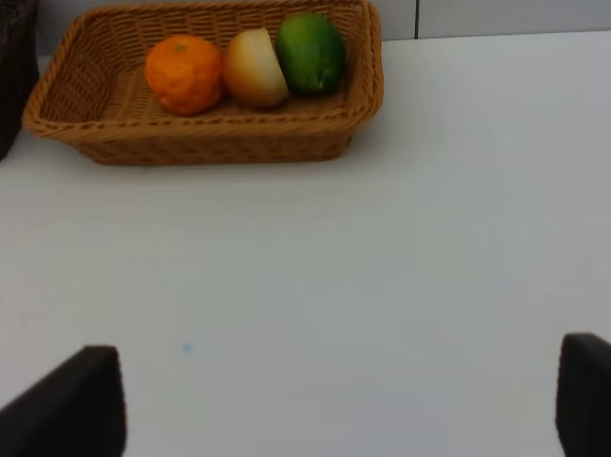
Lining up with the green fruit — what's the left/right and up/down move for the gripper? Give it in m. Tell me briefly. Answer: Just 0.010 m to the left and 0.005 m up.
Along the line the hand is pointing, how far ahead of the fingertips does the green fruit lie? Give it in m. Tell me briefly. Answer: Close to 0.440 m.
